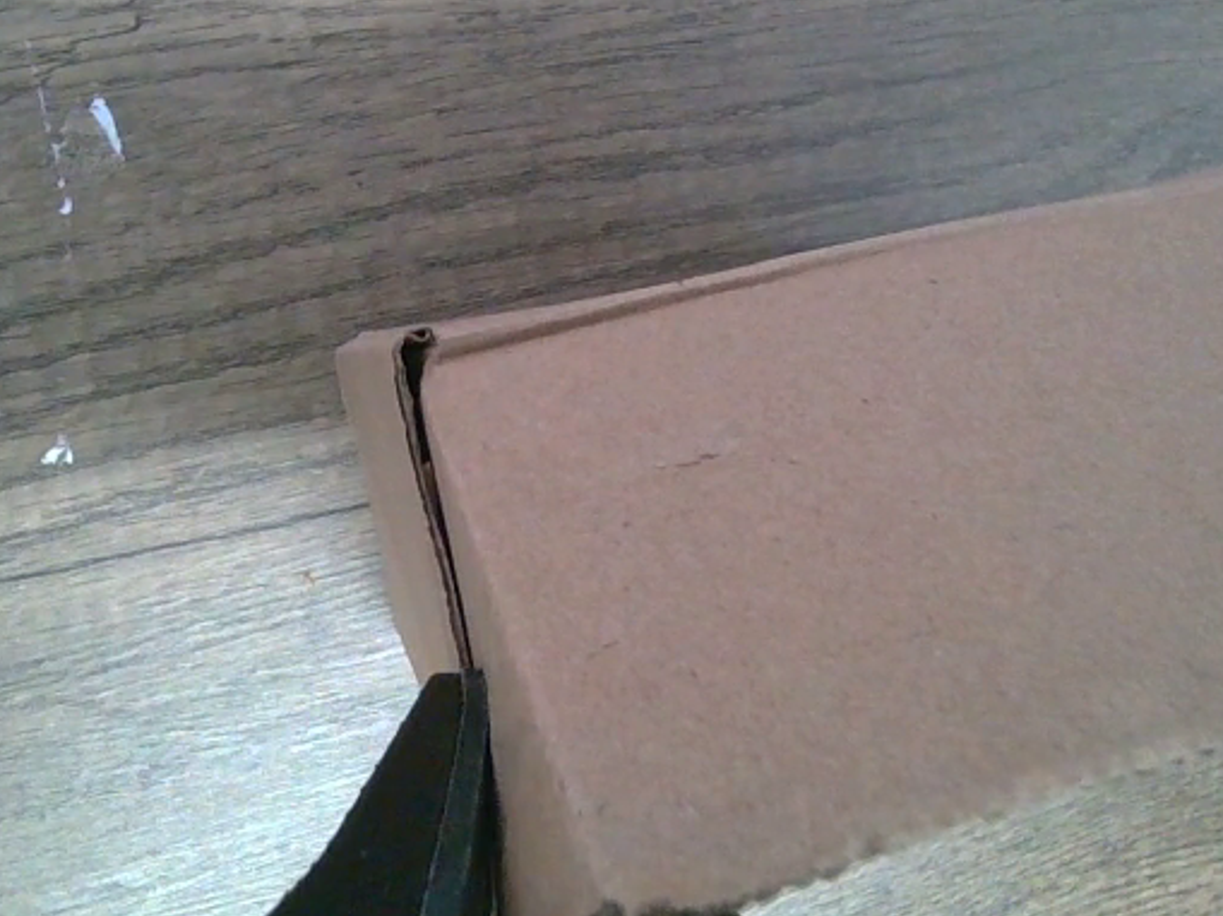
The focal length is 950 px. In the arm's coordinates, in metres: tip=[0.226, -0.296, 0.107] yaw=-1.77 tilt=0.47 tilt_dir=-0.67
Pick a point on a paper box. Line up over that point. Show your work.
Paper box: at (837, 554)
Spot straight below the gripper: (388, 549)
Offset right in the image: about 0.020 m
Offset up in the image: about 0.021 m
Image right, in the arm's axes = (cos(yaw), sin(yaw)) = (cos(-1.77), sin(-1.77)) = (-0.198, -0.980)
Image up, in the arm's axes = (-sin(yaw), cos(yaw)) = (0.980, -0.198)
Move = offset right * image right + offset up * image up = 0.020 * (-0.198, -0.980) + 0.021 * (0.980, -0.198) = (0.017, -0.024) m
Goal = tip + move = (0.226, -0.296) + (0.017, -0.024) = (0.243, -0.320) m
Length of the move = sqrt(0.017^2 + (-0.024)^2) = 0.029 m
Lined up before the move (within 0.02 m)? 0.029 >= 0.02, so no
